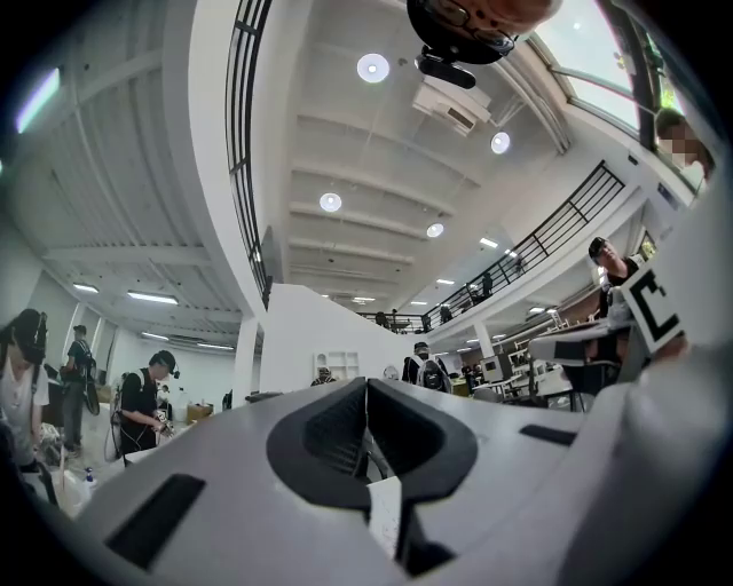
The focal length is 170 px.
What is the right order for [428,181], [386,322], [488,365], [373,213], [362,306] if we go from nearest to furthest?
[488,365]
[428,181]
[373,213]
[386,322]
[362,306]

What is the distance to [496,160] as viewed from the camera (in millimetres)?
3918

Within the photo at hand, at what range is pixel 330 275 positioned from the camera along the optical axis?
8.529m

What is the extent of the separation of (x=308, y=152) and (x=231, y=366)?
23.712ft

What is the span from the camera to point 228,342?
4.564 metres

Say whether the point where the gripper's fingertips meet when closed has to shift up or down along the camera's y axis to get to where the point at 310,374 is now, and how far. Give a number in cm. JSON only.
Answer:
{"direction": "down", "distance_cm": 179.3}

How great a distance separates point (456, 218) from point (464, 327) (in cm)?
430.7

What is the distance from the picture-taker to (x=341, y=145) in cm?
382.1

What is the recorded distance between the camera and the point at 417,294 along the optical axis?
349.52 inches

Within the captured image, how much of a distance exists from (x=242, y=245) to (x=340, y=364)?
3.127 meters

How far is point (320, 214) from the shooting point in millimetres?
5619

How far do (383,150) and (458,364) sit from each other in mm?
11139

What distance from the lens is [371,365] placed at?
412.0 centimetres

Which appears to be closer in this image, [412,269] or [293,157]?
[293,157]

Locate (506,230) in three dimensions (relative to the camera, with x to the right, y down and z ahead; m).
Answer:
(4.725, -2.056, 4.670)

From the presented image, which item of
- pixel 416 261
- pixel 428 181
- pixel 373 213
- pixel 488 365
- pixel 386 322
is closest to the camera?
pixel 488 365

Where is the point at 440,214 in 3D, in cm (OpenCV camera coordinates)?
(297.4, -308.2, 623.5)

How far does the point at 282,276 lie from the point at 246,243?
3.710m

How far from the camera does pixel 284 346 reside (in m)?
3.662

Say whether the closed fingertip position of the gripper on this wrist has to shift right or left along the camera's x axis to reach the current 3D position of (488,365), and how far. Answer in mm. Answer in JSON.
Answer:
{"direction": "right", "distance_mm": 2304}

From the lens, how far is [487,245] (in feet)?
21.219

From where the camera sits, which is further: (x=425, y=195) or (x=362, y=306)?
(x=362, y=306)

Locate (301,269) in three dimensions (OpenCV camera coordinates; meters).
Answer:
(-2.994, -1.052, 7.817)

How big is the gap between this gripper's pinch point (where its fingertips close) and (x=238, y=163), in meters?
2.737

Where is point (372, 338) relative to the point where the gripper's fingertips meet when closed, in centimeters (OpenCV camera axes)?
(18.6, 119.2, 442.4)

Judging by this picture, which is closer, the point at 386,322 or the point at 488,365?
the point at 488,365

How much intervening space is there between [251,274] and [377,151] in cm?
451.5
